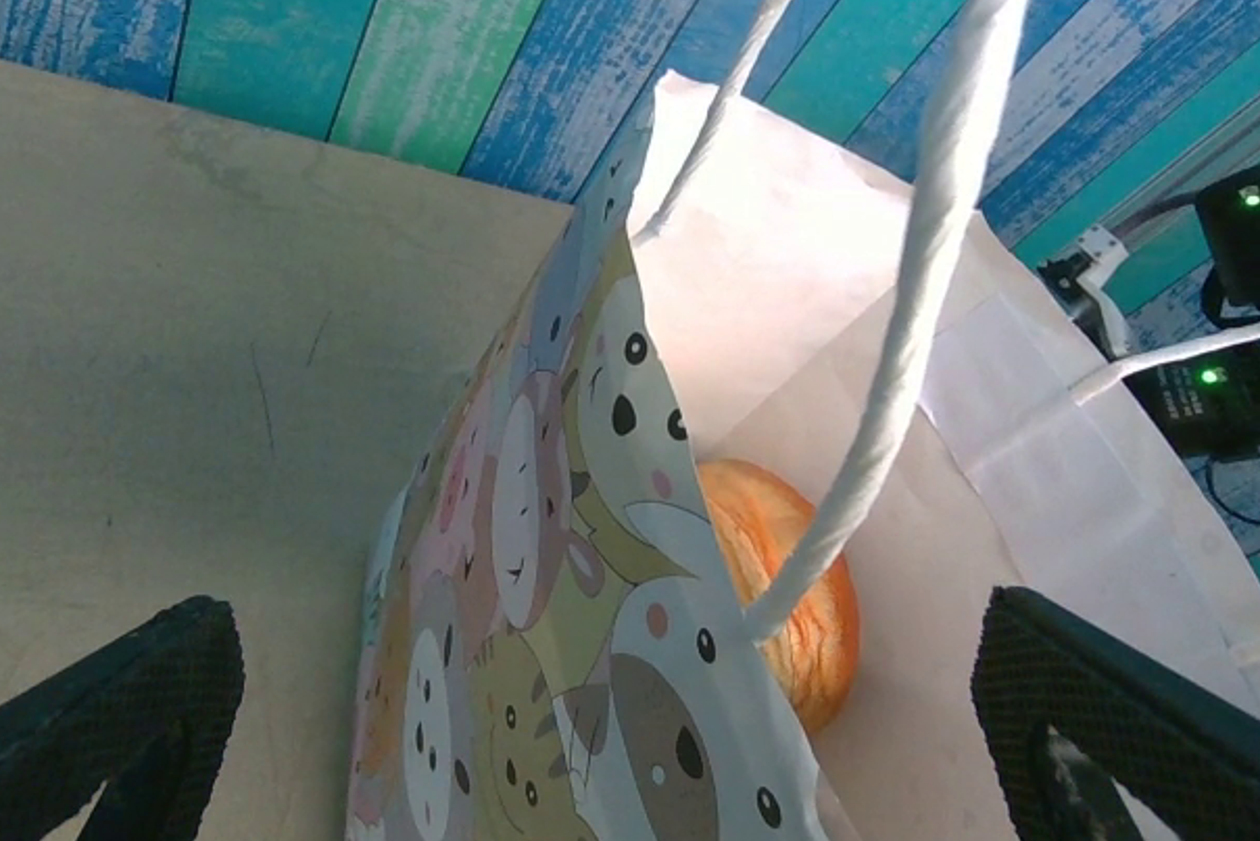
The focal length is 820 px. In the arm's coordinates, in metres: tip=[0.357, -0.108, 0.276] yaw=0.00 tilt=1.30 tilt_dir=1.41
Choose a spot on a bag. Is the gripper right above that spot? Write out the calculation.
Bag: pixel (568, 691)
Going straight down, the gripper lands: below the picture
Gap right in the picture ≈ 0.020 m
Gap up in the picture ≈ 0.015 m
Picture right, in the arm's axes = (cos(yaw), sin(yaw)) = (cos(0.00), sin(0.00)) = (1.000, 0.000)
Picture up, in the arm's axes = (-sin(yaw), cos(yaw)) = (0.000, 1.000)
Move = gap right × picture right + gap up × picture up = 0.020 × (1.000, 0.000) + 0.015 × (0.000, 1.000) = (0.020, 0.015) m
New position = tip + move = (0.357, -0.108) + (0.020, 0.015) = (0.377, -0.093) m
Distance to move = √(0.020² + 0.015²) = 0.025 m
Lined up (within 0.02 m)? 0.025 ≥ 0.02, so no
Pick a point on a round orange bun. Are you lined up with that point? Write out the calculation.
Round orange bun: pixel (758, 510)
Going straight down, the gripper lands: below the picture
Gap right in the picture ≈ 0.102 m
Gap up in the picture ≈ 0.102 m
Picture right, in the arm's axes = (cos(yaw), sin(yaw)) = (cos(0.00), sin(0.00)) = (1.000, 0.000)
Picture up, in the arm's axes = (-sin(yaw), cos(yaw)) = (0.000, 1.000)
Move = gap right × picture right + gap up × picture up = 0.102 × (1.000, 0.000) + 0.102 × (0.000, 1.000) = (0.102, 0.102) m
New position = tip + move = (0.357, -0.108) + (0.102, 0.102) = (0.459, -0.006) m
Distance to move = √(0.102² + 0.102²) = 0.144 m
Lined up (within 0.02 m)? 0.144 ≥ 0.02, so no
